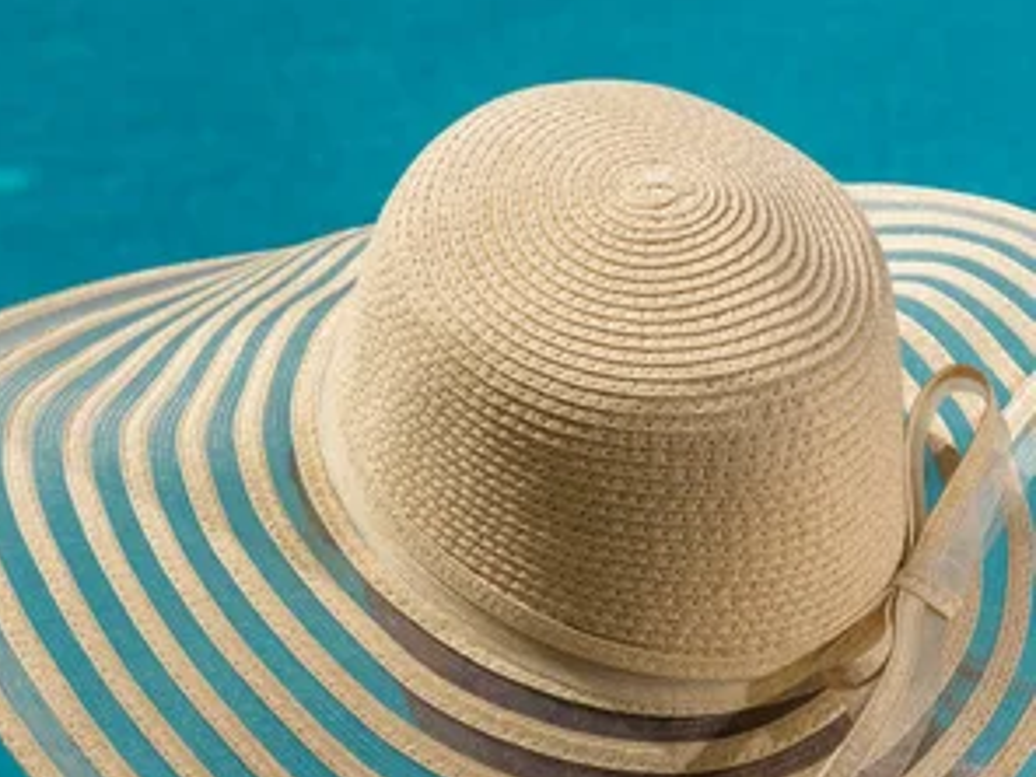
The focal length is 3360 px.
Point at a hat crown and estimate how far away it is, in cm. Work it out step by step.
Position in the image: (631, 379)
Endpoints: (442, 134), (827, 638)
Apparent size = sqrt((827 - 442)^2 + (638 - 134)^2) = 634 px
True size: about 20.5 cm
Distance = focal length * true size / apparent size = 3360 * 20.5 / 634 = 108.6 cm
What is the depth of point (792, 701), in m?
1.138
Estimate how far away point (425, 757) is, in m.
1.131
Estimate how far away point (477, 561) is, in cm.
110.5
